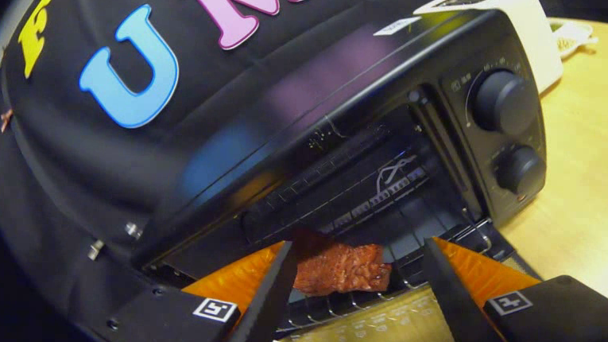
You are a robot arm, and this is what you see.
Query: Estimate depth: the white appliance at (521, 14).
Result: 15.5cm
Query: What is the direct line distance between the point at (174, 283) and the point at (551, 208)?
Result: 31.7cm
Query: Give me the direct distance from the white appliance at (521, 14) to the point at (208, 21).
Result: 65.4cm
Query: The point at (501, 110) or the point at (208, 21): which one is nearer the camera?
Result: the point at (501, 110)
Query: Between the black toaster oven at (347, 120) and the point at (475, 257), what's the distance?
Result: 9.8cm
Query: What is the true 3D distance from the point at (501, 110) to the point at (526, 20)?
Result: 22.1cm
Query: Give the depth of the black toaster oven at (347, 120) relative to the camera.
Result: 10.5cm
